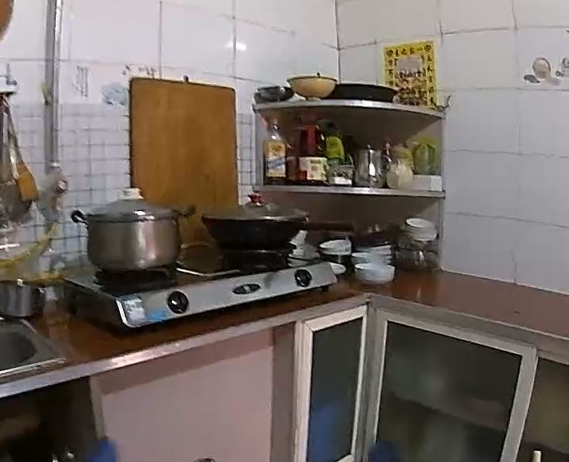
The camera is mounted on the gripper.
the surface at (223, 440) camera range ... 121.9 centimetres.
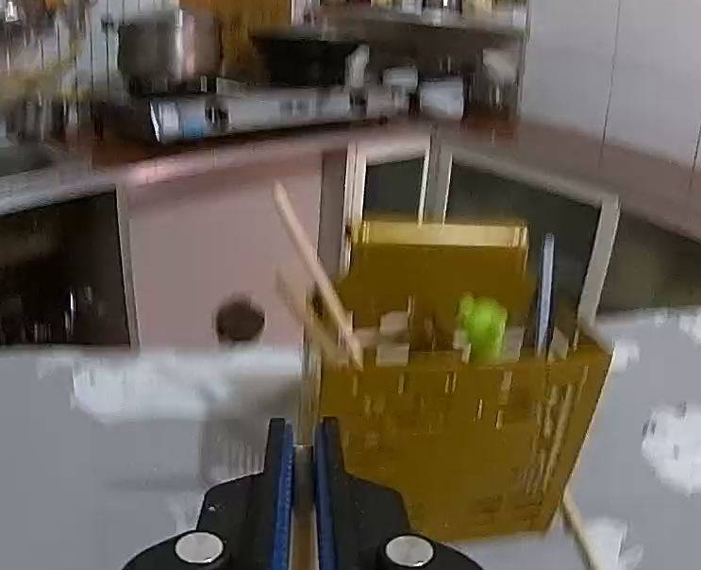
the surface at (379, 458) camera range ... 27.6 centimetres.
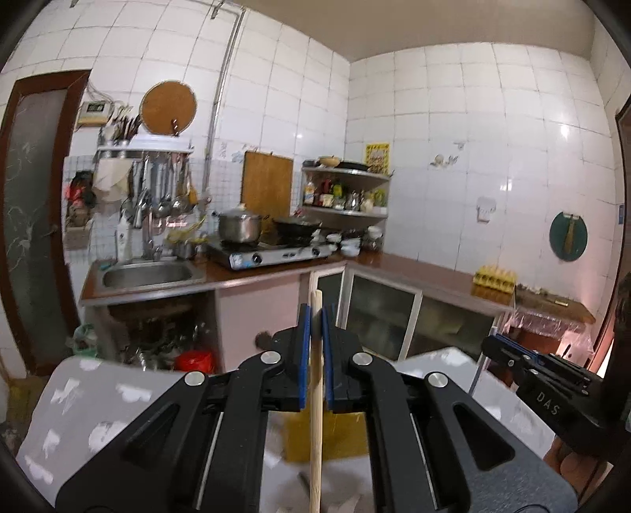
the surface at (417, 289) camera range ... 127.9 centimetres.
